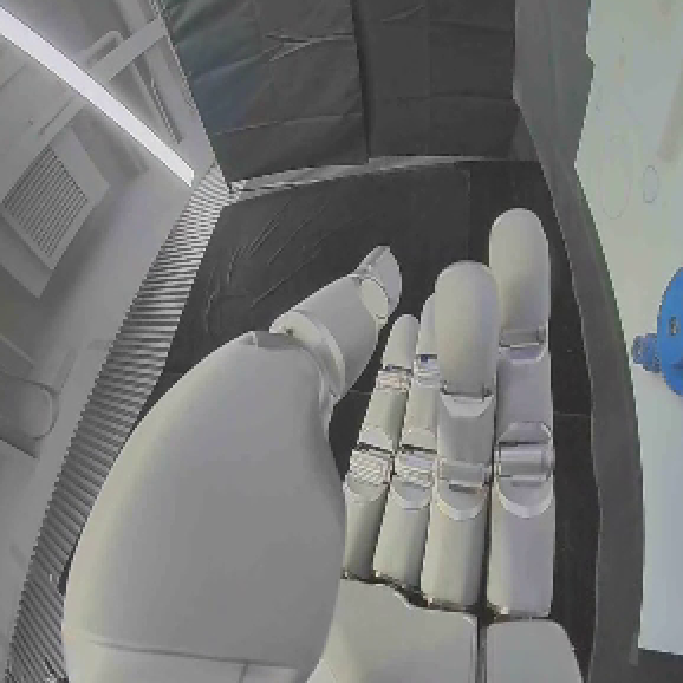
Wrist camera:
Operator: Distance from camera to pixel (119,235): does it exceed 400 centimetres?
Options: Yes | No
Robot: No
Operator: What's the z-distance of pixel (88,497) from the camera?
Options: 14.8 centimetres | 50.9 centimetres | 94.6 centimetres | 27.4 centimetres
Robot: 94.6 centimetres
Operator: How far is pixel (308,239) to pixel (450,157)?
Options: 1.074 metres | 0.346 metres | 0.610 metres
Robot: 0.610 metres
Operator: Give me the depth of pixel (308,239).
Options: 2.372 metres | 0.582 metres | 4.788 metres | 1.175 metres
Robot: 1.175 metres
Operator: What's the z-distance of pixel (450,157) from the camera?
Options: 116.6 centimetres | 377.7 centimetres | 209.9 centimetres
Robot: 116.6 centimetres
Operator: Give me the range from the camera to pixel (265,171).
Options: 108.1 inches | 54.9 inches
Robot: 54.9 inches
